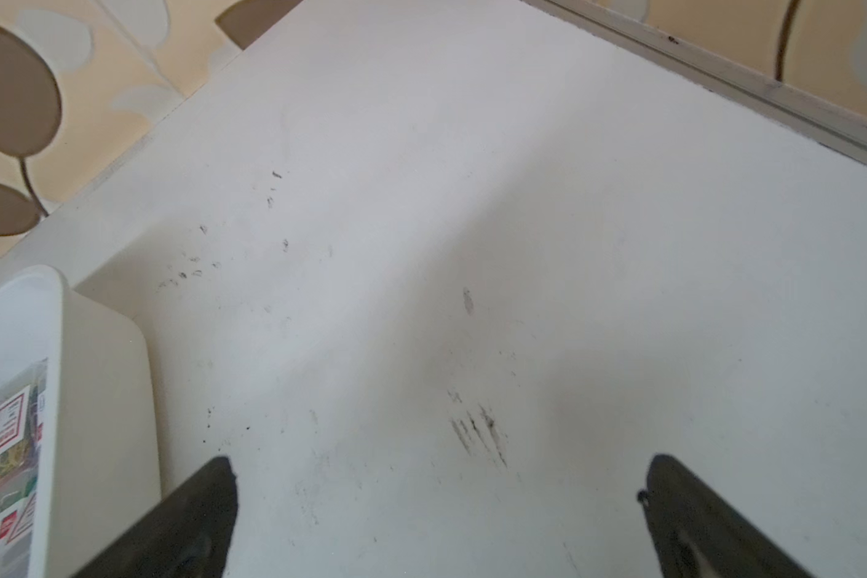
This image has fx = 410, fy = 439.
In gripper-forward terms, how far away is the white storage box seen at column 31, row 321 from the tips in m? Round it. Leave out the unit.
Answer: 0.17
How far is the white storage box displaced sideways from the gripper fingers in m? Round it. Leave out the unit. Count right as positive.
Answer: -0.28
